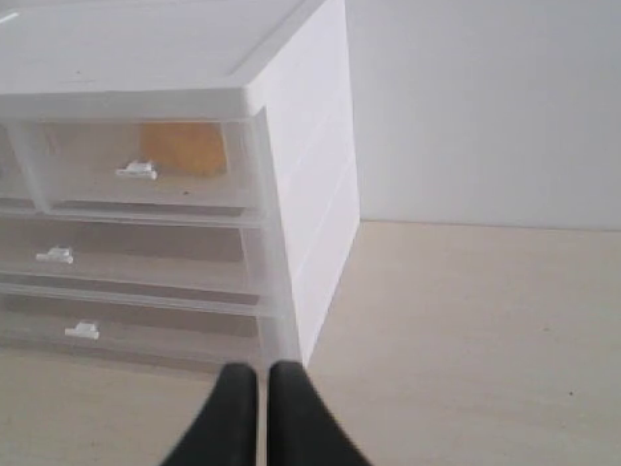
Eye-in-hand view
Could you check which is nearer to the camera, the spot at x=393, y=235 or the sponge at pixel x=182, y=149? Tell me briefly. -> Pretty sure it's the sponge at pixel x=182, y=149.
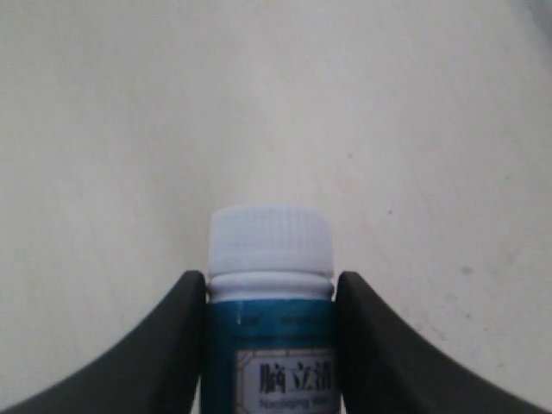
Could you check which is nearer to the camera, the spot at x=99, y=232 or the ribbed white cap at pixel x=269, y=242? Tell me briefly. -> Pretty sure it's the ribbed white cap at pixel x=269, y=242.
